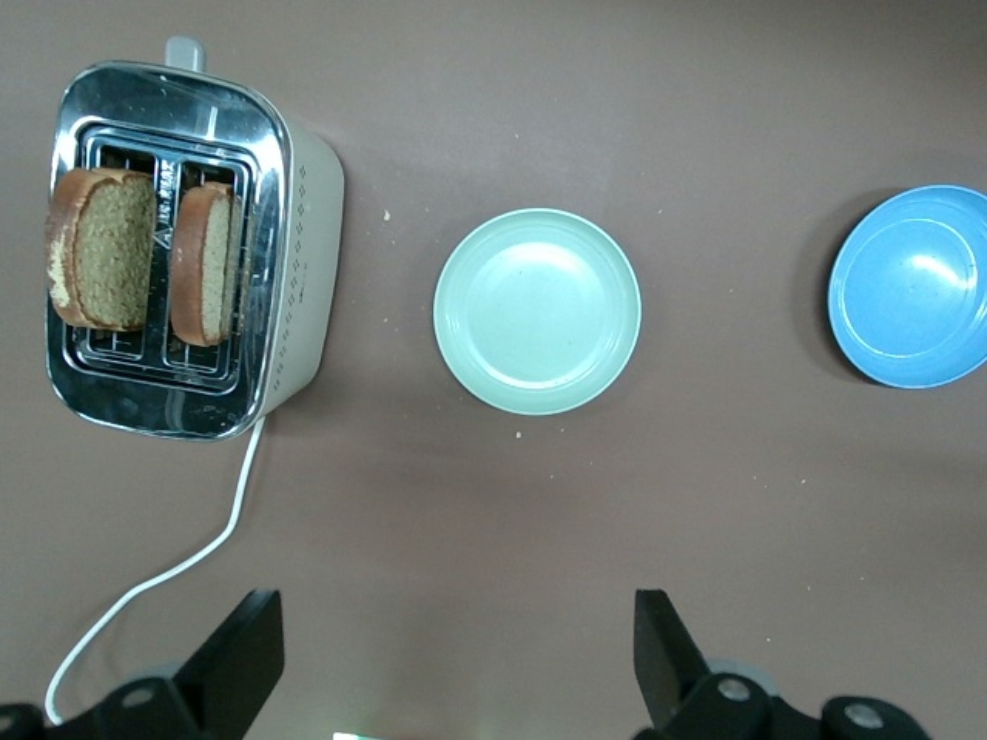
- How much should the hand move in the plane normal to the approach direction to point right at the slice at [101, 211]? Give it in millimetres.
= left 238, up 146
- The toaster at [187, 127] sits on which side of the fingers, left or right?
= left
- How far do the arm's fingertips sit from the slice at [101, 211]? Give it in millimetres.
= 355
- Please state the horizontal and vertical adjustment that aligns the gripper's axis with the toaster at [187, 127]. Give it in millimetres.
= left 190, up 203
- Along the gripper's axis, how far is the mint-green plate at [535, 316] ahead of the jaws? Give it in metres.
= 0.436
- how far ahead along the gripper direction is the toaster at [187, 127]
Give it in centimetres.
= 23.4
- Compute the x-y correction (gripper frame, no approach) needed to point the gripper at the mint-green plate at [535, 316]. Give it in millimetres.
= right 46, up 83
